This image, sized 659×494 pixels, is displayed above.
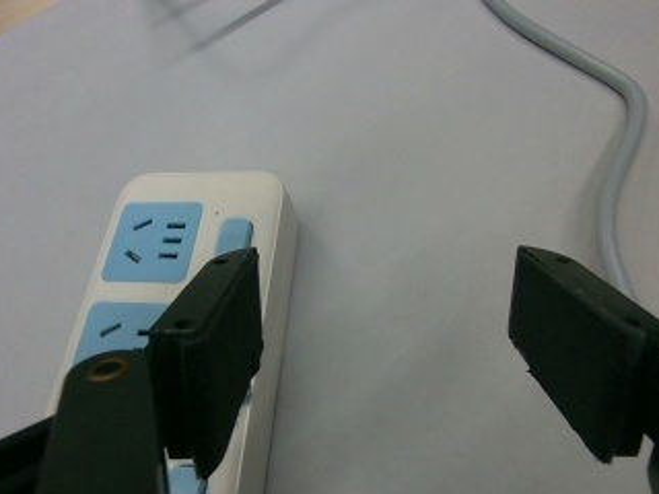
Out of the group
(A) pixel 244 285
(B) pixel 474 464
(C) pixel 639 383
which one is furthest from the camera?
(B) pixel 474 464

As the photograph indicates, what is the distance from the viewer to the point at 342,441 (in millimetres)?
158

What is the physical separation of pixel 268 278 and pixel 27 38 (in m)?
0.27

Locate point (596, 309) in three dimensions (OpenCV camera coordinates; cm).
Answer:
(4.4, 1.0, 7.1)

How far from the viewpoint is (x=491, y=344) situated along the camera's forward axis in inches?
6.47

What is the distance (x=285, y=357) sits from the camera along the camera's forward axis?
0.17 metres

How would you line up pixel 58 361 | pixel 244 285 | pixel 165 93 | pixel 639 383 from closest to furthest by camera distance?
pixel 639 383, pixel 244 285, pixel 58 361, pixel 165 93

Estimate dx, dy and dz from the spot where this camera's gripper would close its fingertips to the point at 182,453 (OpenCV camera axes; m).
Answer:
(-0.039, 0.026, -0.040)

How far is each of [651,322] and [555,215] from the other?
0.13m

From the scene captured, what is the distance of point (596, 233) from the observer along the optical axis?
0.18 m

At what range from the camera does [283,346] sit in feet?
0.57

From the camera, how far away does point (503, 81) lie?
21.9 centimetres

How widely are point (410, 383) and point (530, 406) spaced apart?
0.04 metres

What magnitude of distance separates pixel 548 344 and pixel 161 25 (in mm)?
292

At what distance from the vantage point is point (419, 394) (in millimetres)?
161

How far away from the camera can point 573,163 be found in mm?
192

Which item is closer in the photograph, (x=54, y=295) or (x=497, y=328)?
(x=497, y=328)

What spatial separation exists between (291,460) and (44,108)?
24.1 cm

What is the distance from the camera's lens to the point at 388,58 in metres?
0.24

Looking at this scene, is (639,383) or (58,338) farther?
(58,338)

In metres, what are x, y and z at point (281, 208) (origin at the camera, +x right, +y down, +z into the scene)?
(-0.018, -0.014, 0.172)

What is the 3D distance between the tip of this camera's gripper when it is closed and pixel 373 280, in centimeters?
7.1

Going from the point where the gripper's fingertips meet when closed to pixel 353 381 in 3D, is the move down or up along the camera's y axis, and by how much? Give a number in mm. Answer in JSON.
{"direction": "down", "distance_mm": 43}

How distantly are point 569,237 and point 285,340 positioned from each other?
12.3 centimetres

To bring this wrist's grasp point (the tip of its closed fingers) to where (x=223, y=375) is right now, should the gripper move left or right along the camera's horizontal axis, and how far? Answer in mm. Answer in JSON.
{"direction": "left", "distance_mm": 33}

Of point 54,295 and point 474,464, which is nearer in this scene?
point 474,464

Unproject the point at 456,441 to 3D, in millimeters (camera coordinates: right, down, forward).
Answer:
(44, 67, 152)
